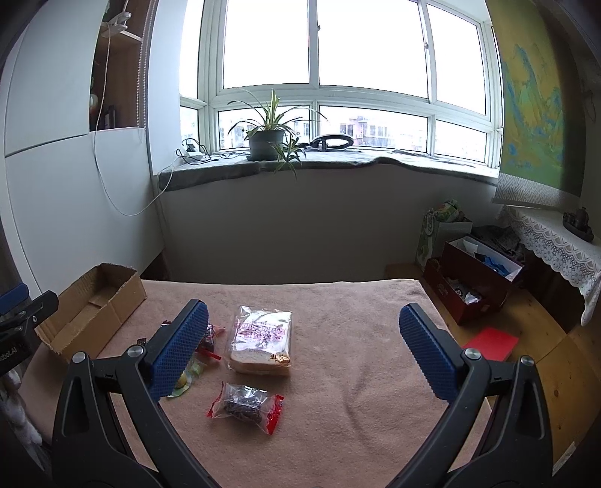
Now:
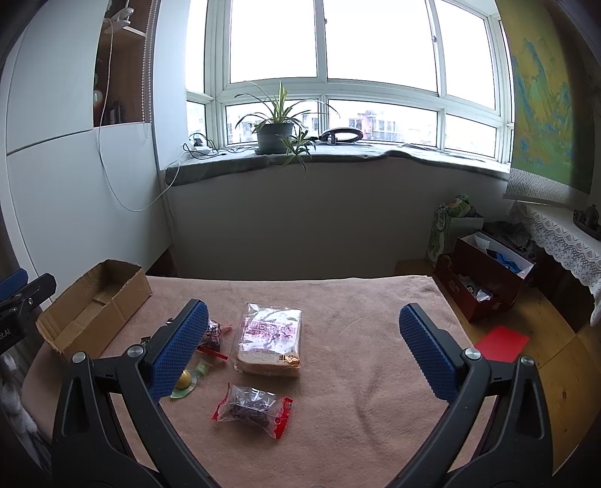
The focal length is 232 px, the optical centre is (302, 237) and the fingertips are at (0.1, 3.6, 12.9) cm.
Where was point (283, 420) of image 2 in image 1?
[275, 416]
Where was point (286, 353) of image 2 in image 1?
[277, 353]
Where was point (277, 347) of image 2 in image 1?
[269, 347]
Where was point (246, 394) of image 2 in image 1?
[239, 392]
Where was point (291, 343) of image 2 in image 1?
[282, 343]
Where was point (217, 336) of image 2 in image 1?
[211, 337]
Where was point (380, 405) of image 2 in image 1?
[368, 402]
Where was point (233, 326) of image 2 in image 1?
[225, 327]
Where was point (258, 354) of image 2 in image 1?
[251, 353]
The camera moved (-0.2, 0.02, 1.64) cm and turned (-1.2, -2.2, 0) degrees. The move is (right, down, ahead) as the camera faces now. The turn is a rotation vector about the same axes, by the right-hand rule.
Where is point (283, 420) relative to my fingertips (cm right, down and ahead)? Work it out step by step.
In image 1: (275, 416)
Lens distortion: too large to triangulate
Estimated depth ~ 19.3 cm
Right of the camera ~ -2.0 cm
Down from the camera ~ 19.9 cm
From the fingertips = (right, down, depth) - fingertips = (-2.0, 19.9, 19.3) - (0.1, 3.6, 12.9) = (-2.1, 16.3, 6.4) cm
Would closing now pinch that exact spot? no
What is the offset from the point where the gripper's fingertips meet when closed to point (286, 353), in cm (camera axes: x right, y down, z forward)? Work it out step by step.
In image 1: (277, 353)
Lens distortion: small
With the camera's turn undone = (277, 353) rotated by (1.2, 2.2, 0) degrees = (286, 347)
Parallax in y = 347 - 353 = -6 px, too small to triangulate
Estimated depth ~ 26.0 cm
Right of the camera ~ -1.9 cm
Down from the camera ~ 14.4 cm
From the fingertips = (right, down, depth) - fingertips = (-1.9, 14.4, 26.0) - (0.1, 3.6, 12.9) = (-2.0, 10.8, 13.1) cm
Would closing now pinch that exact spot? no
